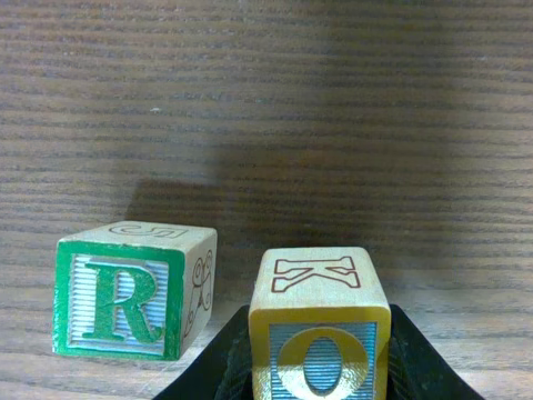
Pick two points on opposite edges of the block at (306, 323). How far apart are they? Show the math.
Actual size: about 2.9 cm
Edges: (249, 323), (390, 323)
Size in the image = 390 - 249 = 141 px
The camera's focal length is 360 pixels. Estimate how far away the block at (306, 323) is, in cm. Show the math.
Distance = focal length * actual size / size in the image = 360 * 2.9 / 141 = 7.4 cm
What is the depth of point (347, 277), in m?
0.087
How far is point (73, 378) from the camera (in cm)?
11.5
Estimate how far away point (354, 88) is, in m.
0.110
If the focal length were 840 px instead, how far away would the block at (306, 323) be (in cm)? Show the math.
Distance = focal length * actual size / size in the image = 840 * 2.9 / 141 = 17.3 cm
